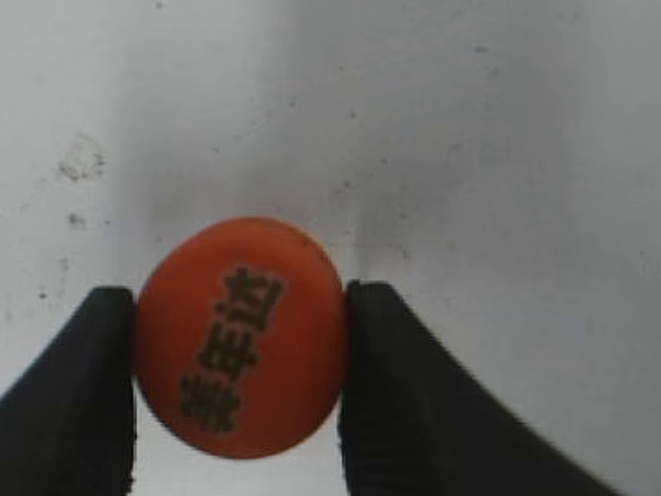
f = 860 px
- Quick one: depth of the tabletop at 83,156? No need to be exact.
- 14 centimeters
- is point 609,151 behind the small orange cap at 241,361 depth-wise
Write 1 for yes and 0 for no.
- 1
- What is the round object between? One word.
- Fingers
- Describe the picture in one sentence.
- A round orange-red cap with dark Chinese characters sits between two black gripper fingers above a pale, speckled surface.
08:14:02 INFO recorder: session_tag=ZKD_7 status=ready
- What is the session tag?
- ZKD_7
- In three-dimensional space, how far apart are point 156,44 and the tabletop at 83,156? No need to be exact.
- 2 centimeters
